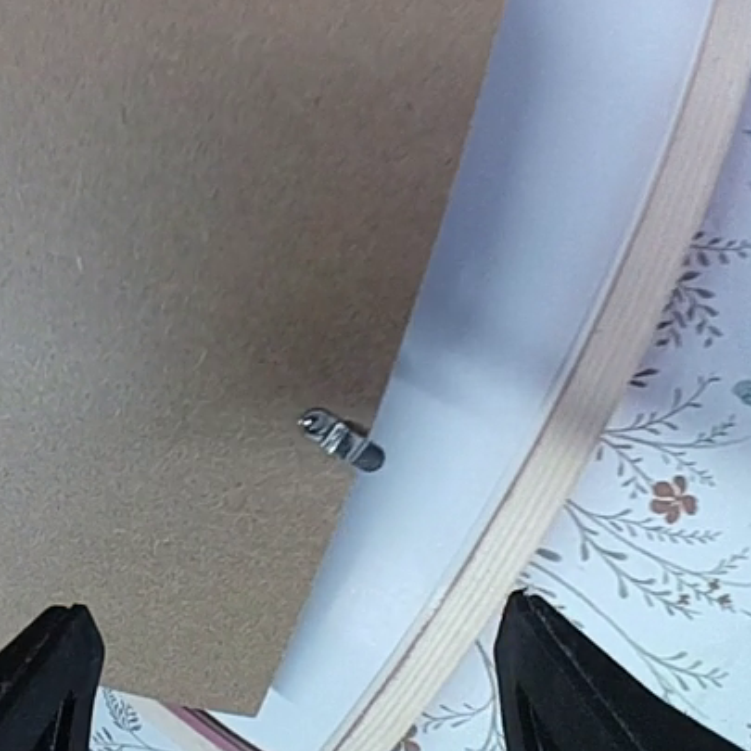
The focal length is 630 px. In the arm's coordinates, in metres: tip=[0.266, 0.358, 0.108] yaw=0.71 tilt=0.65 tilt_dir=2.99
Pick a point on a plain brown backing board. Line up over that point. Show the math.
Plain brown backing board: at (73, 162)
Where the gripper would land: (437, 496)
Offset right in the picture ≈ -0.055 m
Offset up in the picture ≈ 0.088 m
Picture right, in the arm's axes = (cos(yaw), sin(yaw)) = (cos(0.71), sin(0.71)) = (0.758, 0.652)
Picture up, in the arm's axes = (-sin(yaw), cos(yaw)) = (-0.652, 0.758)
Move = offset right * picture right + offset up * picture up = -0.055 * (0.758, 0.652) + 0.088 * (-0.652, 0.758) = (-0.099, 0.031) m
Goal = tip + move = (0.266, 0.358) + (-0.099, 0.031) = (0.167, 0.389) m
Distance to move = sqrt((-0.099)^2 + 0.031^2) = 0.104 m
Lined up before moving (within 0.02 m)? 0.104 >= 0.02, so no
